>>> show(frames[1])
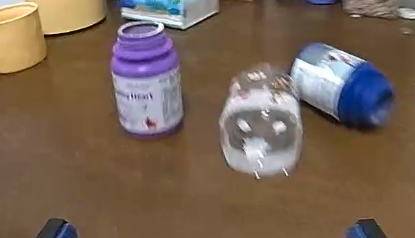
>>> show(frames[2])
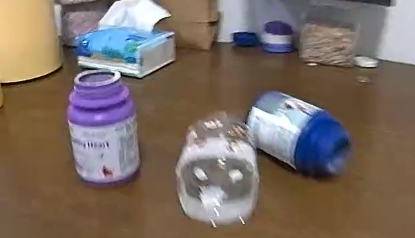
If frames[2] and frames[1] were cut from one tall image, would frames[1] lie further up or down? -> down
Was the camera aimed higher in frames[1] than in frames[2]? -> no
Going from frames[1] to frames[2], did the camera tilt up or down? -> up
